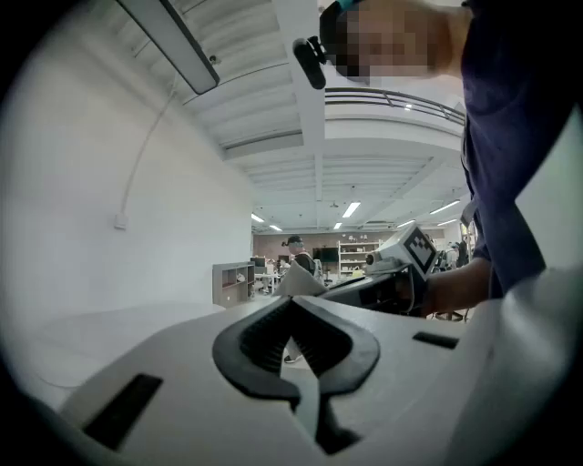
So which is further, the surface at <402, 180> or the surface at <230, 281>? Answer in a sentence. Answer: That would be the surface at <402, 180>.
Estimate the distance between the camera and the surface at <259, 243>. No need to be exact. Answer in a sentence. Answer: Its depth is about 4.5 meters.
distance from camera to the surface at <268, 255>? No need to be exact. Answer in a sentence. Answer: It's roughly 4.4 meters from the lens.
